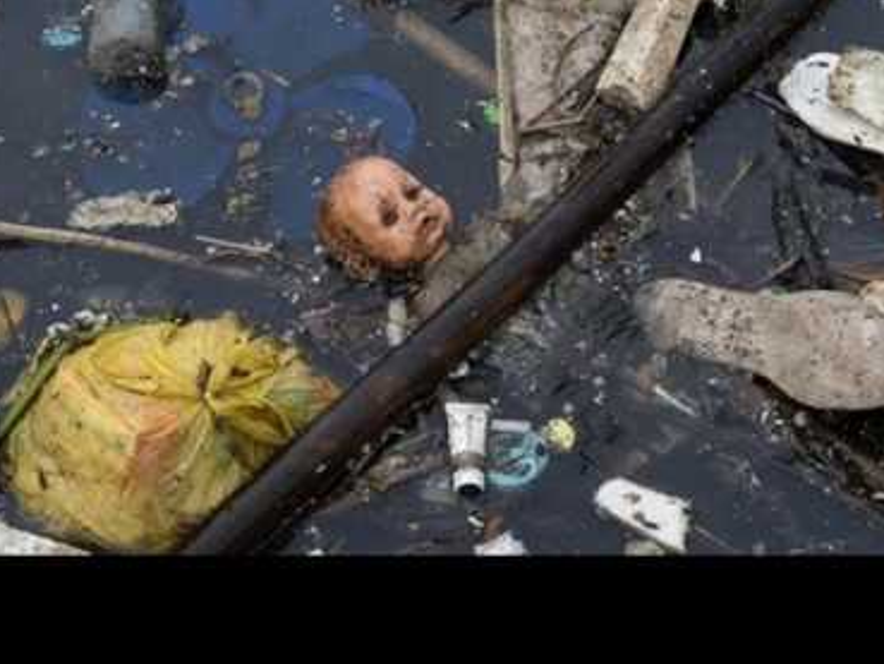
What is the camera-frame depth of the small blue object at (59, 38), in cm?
508.2
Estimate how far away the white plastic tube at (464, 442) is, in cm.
419.9
